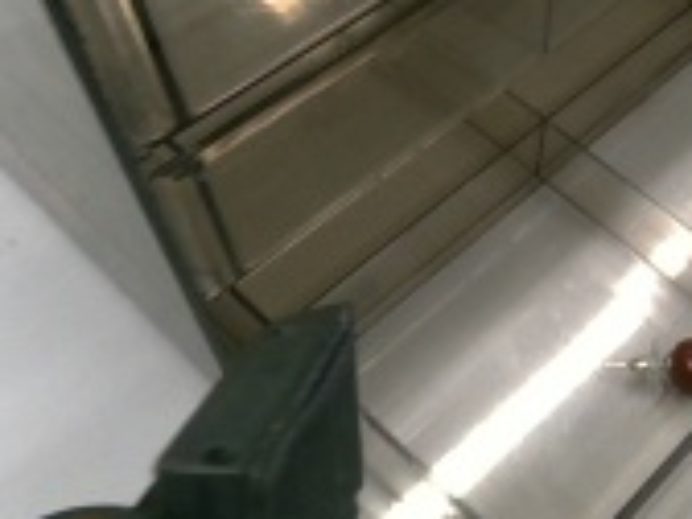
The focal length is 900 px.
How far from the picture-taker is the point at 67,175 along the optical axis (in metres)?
0.149

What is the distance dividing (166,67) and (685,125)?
139 mm

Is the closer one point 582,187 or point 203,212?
point 203,212

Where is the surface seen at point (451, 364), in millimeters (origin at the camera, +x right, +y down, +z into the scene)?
(21, 21, 175)

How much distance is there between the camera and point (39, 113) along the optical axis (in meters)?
0.134

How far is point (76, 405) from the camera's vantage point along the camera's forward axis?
0.179m

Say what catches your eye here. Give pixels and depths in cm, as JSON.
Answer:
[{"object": "short metal pin", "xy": [689, 364], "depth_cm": 16.5}]

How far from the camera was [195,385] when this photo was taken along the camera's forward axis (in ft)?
0.586

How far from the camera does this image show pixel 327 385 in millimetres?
85

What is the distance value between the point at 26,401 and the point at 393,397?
69 millimetres

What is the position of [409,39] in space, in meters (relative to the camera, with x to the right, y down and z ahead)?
(0.010, -0.033, 0.137)

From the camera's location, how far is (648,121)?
0.205 m

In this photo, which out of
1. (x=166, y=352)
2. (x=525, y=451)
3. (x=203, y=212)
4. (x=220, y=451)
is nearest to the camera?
(x=220, y=451)

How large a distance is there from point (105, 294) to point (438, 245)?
0.225 feet

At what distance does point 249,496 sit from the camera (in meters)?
0.069

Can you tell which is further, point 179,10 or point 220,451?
point 179,10

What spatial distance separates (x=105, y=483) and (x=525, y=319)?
0.278 feet

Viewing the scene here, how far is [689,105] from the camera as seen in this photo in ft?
0.681
